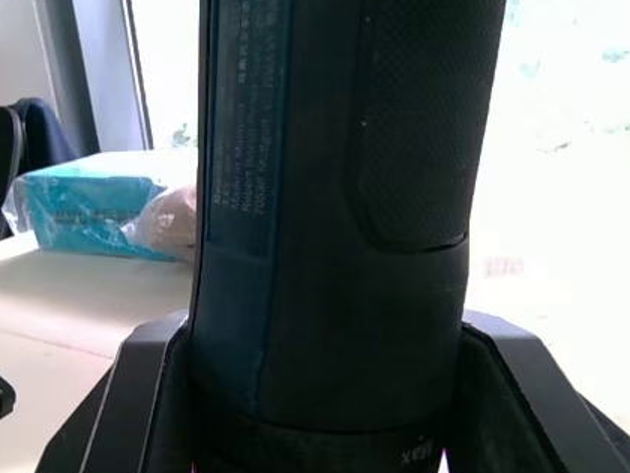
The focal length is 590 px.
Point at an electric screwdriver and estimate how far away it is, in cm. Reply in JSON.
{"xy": [347, 74], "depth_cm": 6.1}
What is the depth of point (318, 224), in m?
0.065
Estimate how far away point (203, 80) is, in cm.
7.1
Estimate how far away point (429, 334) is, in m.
0.072
